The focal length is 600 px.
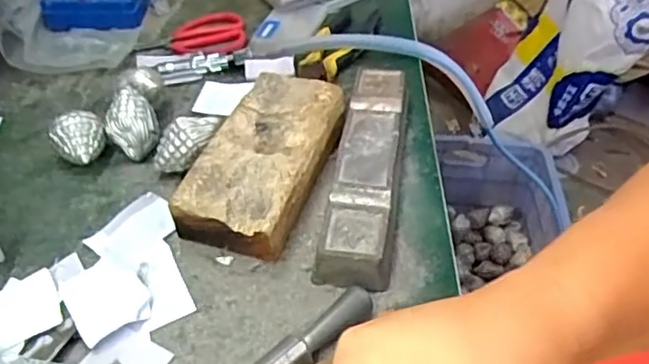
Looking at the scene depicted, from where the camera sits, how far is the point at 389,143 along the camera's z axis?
1.660 ft

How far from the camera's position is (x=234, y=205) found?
45.6 cm

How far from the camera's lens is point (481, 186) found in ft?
4.301

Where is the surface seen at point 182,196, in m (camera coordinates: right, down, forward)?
(-0.109, 0.011, 0.458)

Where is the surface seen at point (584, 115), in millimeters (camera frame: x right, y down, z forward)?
(629, -161, 1441)

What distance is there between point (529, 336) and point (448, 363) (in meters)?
0.029

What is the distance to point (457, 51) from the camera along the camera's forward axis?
1648 millimetres

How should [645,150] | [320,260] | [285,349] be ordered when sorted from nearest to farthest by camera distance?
[285,349] < [320,260] < [645,150]

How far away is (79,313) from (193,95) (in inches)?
10.99

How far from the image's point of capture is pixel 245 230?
1.462ft

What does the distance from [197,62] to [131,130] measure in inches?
5.64

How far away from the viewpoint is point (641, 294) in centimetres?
22.3

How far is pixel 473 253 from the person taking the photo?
1.329 m

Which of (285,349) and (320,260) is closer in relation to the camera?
(285,349)

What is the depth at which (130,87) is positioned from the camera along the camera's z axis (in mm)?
560

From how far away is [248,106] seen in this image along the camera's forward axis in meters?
0.533

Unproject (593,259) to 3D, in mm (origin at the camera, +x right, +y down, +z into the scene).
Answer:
(101, 29, 223)

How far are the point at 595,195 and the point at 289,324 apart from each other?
4.356 feet

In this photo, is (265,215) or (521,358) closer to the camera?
(521,358)

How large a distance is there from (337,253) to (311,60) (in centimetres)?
27.2

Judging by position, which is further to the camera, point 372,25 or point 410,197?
point 372,25

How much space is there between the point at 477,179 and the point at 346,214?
906mm

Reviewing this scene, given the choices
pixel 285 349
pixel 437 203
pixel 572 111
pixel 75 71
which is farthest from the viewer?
pixel 572 111
